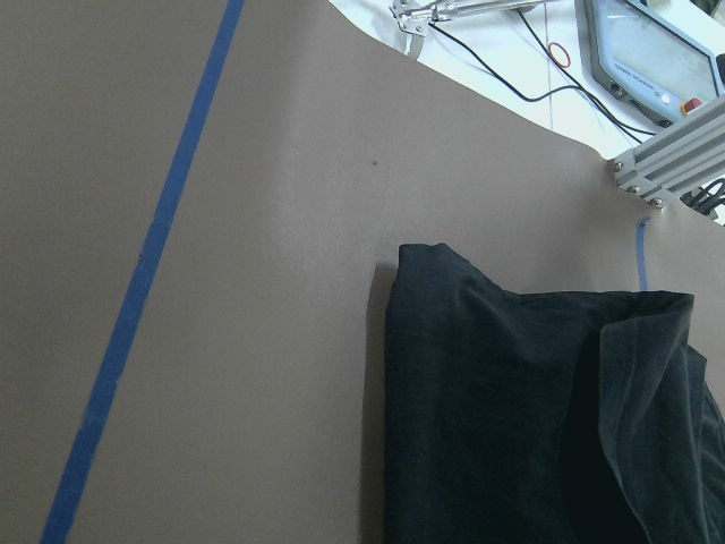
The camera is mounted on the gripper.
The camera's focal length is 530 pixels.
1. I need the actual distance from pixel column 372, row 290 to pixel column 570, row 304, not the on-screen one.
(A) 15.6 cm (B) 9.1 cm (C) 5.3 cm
A
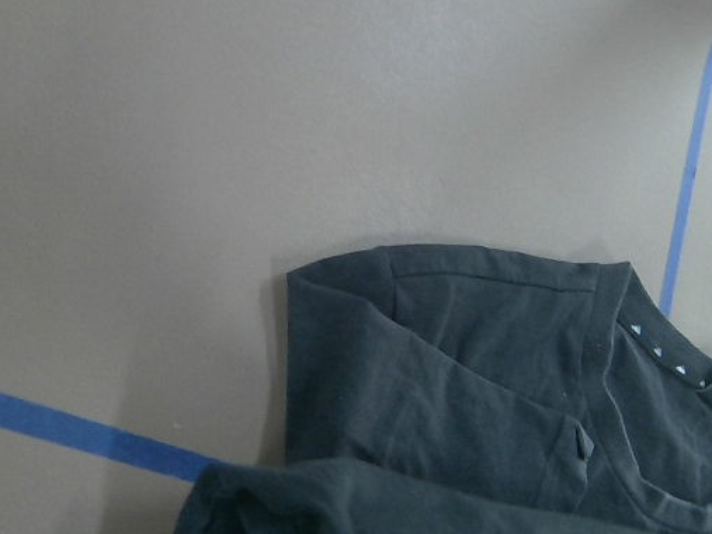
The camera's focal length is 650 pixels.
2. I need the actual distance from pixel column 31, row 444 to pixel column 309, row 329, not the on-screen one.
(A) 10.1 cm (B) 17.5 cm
A
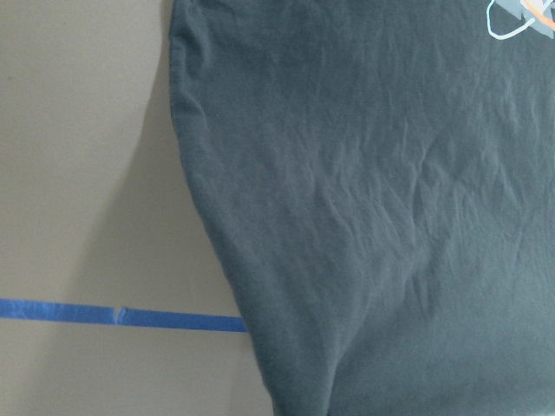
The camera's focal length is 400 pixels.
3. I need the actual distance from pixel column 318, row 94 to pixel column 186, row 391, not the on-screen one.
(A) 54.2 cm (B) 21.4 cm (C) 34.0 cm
B
